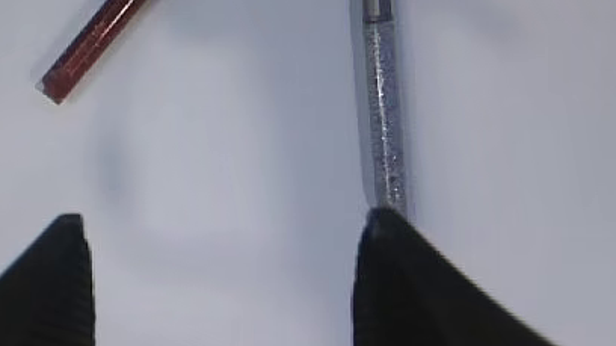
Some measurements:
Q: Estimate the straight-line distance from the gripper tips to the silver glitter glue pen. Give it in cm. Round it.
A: 24 cm
